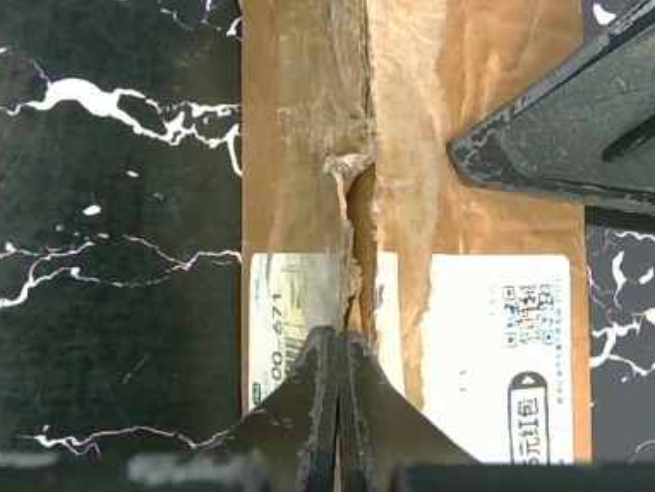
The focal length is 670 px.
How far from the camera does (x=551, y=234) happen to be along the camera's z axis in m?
0.176

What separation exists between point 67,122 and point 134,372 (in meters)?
0.072

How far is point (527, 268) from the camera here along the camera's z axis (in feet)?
0.566

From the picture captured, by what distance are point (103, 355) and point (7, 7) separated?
96 millimetres

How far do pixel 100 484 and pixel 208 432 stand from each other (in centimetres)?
5.5

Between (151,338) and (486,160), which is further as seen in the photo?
(151,338)

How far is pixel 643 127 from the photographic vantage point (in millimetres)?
145

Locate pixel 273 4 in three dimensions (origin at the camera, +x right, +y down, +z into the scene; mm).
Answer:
(-15, -66, 185)

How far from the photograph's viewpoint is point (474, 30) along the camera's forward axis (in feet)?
0.536

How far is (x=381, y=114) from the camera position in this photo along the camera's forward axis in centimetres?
14.9

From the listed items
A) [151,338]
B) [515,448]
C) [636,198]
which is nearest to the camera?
[636,198]

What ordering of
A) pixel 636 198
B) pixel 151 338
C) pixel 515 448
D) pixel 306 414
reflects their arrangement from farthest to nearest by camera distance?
pixel 151 338, pixel 515 448, pixel 636 198, pixel 306 414

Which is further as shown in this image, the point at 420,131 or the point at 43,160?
the point at 43,160

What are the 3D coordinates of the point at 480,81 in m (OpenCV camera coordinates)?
(0.038, -0.041, 0.166)

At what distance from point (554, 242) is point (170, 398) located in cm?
11.7

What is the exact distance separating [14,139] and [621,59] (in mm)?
151

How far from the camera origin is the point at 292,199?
17.9 centimetres

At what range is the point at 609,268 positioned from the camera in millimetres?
293

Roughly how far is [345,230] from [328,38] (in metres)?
0.046

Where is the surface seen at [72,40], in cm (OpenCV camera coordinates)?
(-6.9, -5.6, 18.4)

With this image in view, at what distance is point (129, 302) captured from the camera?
0.191m

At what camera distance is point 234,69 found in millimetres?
207

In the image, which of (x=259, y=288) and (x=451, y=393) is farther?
(x=259, y=288)
